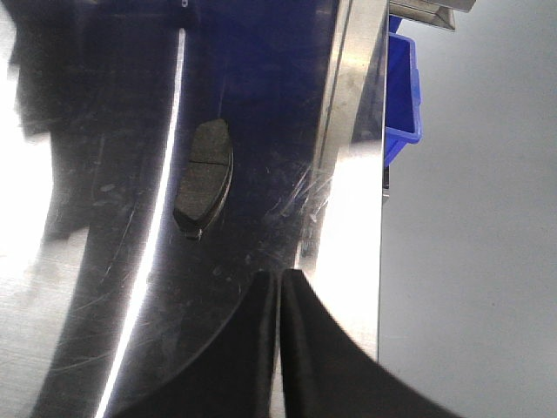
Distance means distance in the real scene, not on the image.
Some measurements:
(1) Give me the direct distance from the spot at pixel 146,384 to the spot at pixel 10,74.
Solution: The distance is about 29.8cm.
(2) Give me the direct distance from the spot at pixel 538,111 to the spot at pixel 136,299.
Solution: The distance is about 171.0cm.
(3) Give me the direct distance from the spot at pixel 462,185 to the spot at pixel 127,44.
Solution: The distance is about 116.8cm.
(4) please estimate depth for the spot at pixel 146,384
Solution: That's 27.1cm.
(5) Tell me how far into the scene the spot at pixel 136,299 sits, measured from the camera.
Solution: 29.3cm, roughly.
